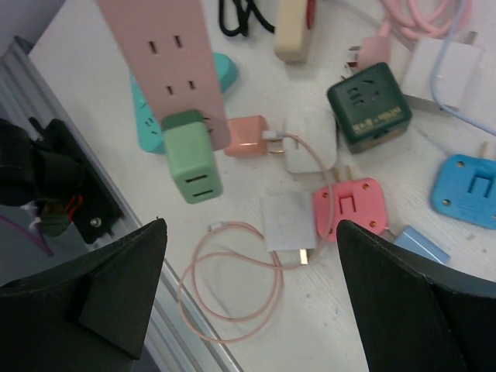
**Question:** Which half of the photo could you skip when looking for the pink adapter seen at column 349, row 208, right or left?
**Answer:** Left

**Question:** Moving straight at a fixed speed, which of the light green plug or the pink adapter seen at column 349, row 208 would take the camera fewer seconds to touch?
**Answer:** The light green plug

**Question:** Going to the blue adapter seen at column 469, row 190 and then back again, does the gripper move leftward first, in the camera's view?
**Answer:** No

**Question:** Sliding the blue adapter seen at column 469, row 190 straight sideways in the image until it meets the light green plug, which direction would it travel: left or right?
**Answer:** Left

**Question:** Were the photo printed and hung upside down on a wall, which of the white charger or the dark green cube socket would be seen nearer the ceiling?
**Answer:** The white charger

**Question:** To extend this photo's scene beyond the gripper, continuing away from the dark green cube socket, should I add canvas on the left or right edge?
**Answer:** Left

